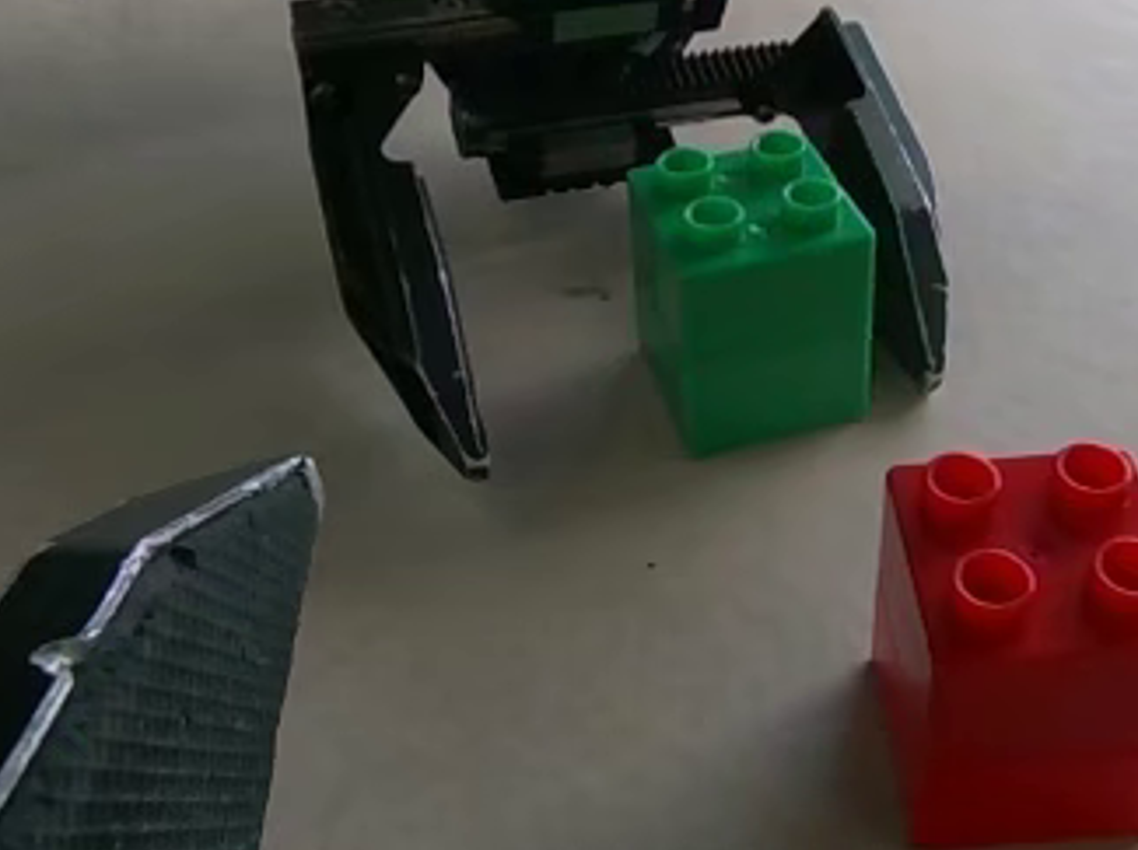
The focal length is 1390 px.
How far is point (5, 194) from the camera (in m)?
0.292
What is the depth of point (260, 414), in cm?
23.6
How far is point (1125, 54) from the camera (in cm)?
32.2
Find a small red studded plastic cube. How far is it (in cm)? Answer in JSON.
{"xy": [1041, 634], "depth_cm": 14.9}
